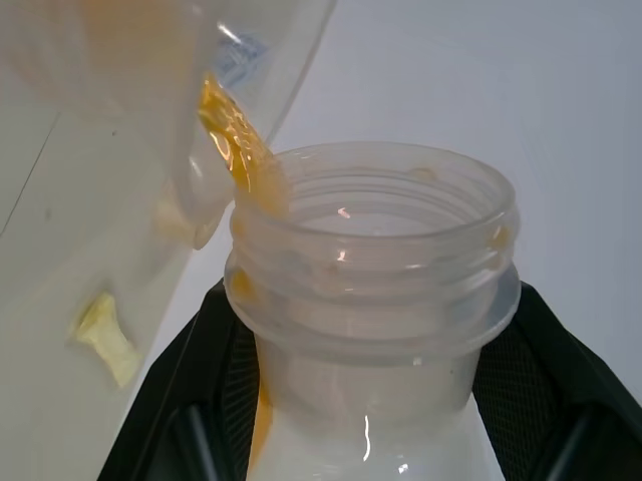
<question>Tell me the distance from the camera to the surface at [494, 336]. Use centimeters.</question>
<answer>7.1 cm</answer>
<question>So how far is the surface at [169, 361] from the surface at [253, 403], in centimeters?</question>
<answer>2.0 cm</answer>
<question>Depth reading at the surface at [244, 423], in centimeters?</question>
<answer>7.1 cm</answer>
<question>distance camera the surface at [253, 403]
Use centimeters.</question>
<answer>7.6 cm</answer>
